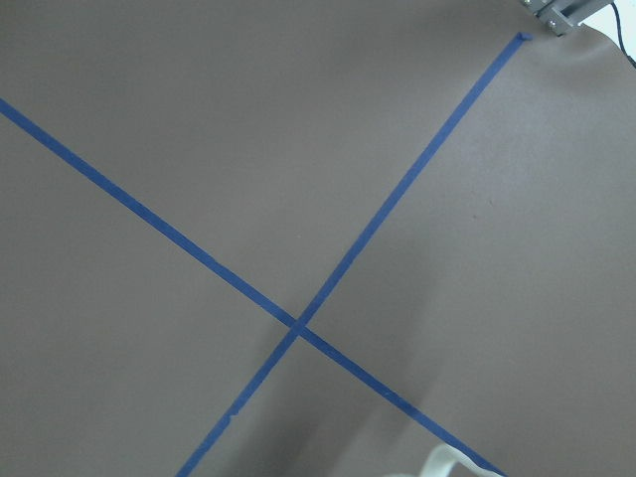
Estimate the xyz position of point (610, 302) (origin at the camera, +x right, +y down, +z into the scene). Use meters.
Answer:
(0.293, 0.062, 0.462)

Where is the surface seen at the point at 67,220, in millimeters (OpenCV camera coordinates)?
(-221, -19, 407)

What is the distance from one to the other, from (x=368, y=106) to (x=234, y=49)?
13.2 cm

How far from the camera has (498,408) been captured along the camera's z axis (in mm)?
455

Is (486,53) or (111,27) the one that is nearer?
(111,27)

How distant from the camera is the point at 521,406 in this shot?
0.457 m

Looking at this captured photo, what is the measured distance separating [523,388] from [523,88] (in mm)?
292

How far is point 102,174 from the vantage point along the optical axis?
1.341 ft

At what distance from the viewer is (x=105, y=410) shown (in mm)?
416

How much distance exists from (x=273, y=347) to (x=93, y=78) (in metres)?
0.289

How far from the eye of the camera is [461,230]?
444mm

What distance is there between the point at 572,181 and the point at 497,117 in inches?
3.89

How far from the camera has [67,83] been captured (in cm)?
40.3

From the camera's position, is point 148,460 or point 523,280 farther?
point 523,280

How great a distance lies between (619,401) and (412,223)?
284 mm

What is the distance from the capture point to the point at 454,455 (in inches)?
17.78

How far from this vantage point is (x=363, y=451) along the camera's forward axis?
442 mm

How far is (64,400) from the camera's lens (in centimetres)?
41.2

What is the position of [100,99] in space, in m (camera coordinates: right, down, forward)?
(-0.191, -0.124, 0.406)

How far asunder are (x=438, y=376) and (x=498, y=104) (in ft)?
0.876

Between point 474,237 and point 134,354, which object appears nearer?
point 134,354
